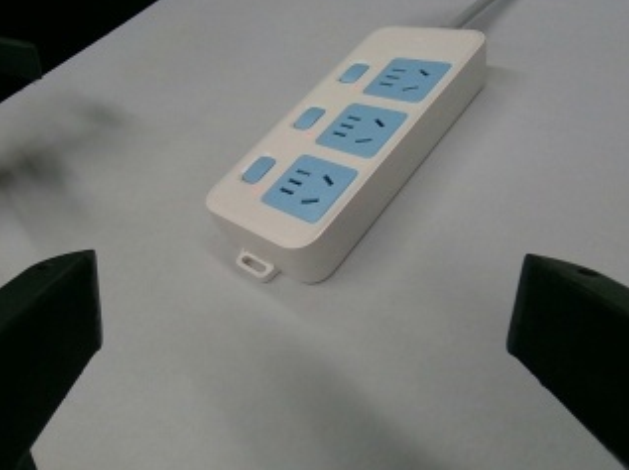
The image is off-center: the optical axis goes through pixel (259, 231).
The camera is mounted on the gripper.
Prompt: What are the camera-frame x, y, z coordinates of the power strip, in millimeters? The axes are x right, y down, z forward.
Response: 19, -15, 195

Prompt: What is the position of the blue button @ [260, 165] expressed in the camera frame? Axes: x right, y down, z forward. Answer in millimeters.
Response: 1, -34, 219

